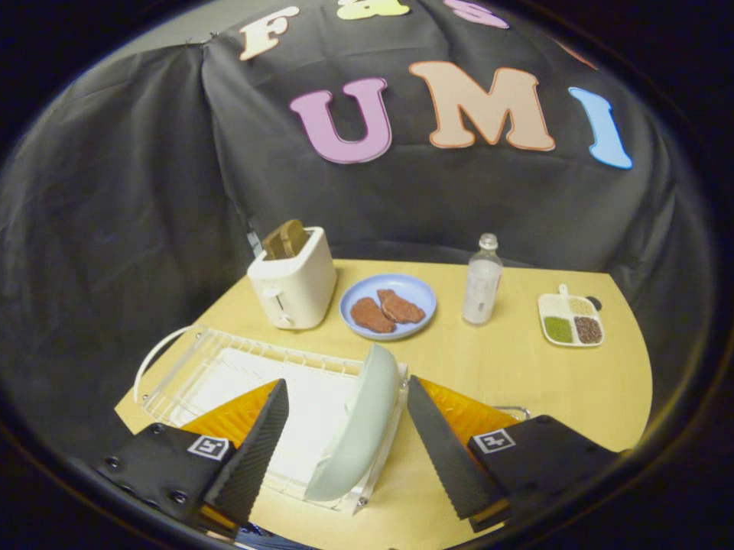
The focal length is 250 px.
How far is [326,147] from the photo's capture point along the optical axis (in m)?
0.686

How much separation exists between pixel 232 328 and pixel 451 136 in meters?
0.823

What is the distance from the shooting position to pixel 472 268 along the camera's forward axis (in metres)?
0.408

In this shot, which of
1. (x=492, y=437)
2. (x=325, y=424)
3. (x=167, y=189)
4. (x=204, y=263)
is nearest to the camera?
(x=492, y=437)

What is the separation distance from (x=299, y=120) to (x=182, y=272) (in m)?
0.695

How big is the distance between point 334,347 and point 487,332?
299mm

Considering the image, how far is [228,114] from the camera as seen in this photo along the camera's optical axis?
0.617 m

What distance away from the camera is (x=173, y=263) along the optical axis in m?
0.643

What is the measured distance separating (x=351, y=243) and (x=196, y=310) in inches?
25.04

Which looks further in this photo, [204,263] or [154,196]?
[204,263]

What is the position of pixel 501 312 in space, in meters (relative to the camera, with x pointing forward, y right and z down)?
(0.460, 0.280, 0.086)

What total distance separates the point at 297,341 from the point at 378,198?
1.770 ft

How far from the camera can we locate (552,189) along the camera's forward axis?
0.507 meters

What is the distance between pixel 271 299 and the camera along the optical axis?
47.5cm

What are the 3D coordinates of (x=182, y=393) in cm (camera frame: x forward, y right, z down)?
(36.3, -38.8, 28.7)

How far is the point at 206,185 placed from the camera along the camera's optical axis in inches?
27.84

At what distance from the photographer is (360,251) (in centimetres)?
91.5

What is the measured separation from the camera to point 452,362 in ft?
1.268

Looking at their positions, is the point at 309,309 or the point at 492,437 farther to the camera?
the point at 309,309

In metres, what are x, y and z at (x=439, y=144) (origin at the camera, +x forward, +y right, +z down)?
(0.578, 0.202, -0.409)

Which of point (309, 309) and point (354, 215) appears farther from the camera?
point (354, 215)

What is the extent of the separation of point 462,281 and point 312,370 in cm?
40.6

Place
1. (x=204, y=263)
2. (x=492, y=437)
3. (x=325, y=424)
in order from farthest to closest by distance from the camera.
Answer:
(x=204, y=263)
(x=325, y=424)
(x=492, y=437)
